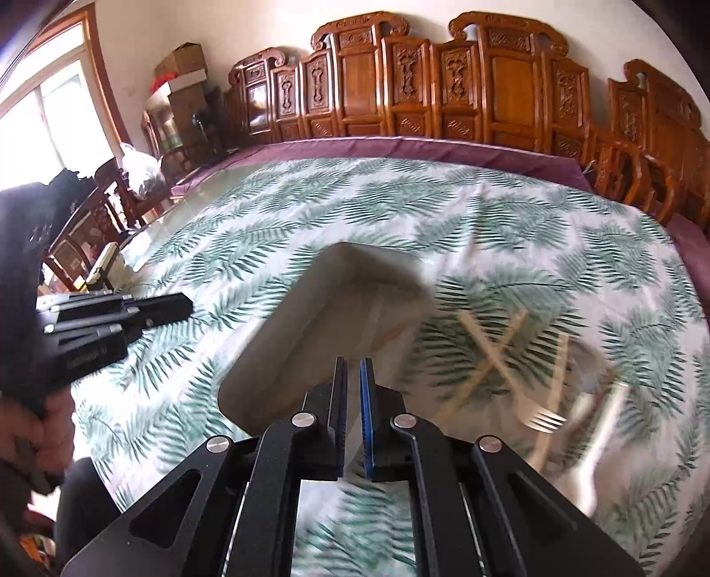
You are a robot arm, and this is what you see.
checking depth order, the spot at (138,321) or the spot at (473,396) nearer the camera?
It's the spot at (138,321).
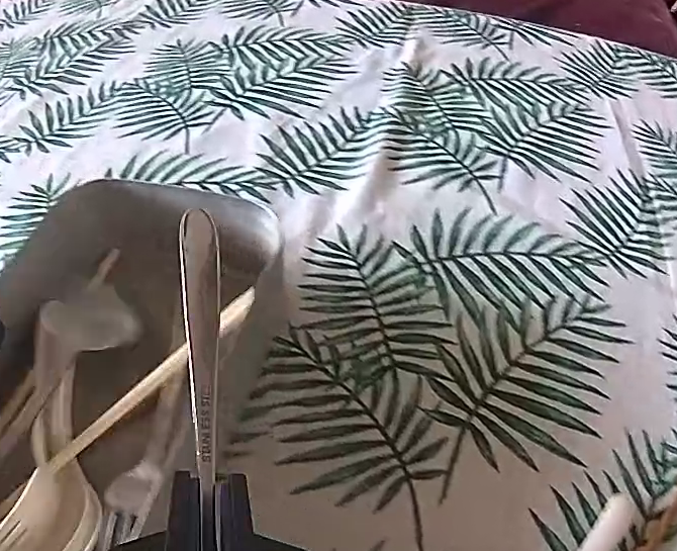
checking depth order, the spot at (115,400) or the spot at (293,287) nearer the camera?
It's the spot at (115,400).
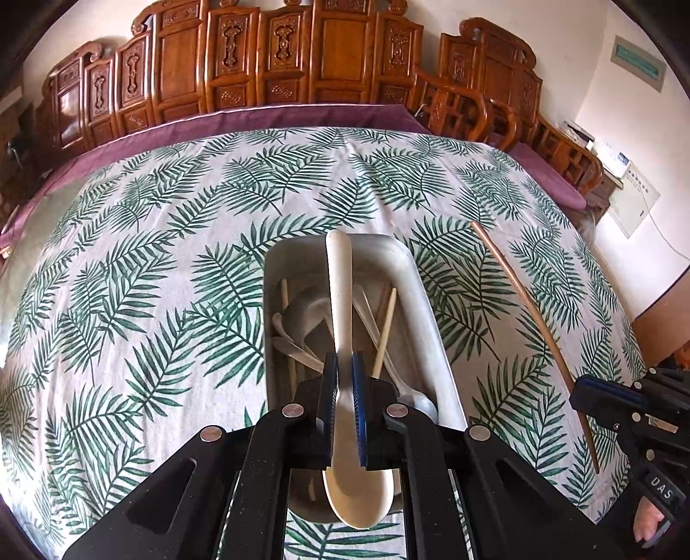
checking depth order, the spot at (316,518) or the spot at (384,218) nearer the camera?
It's the spot at (316,518).
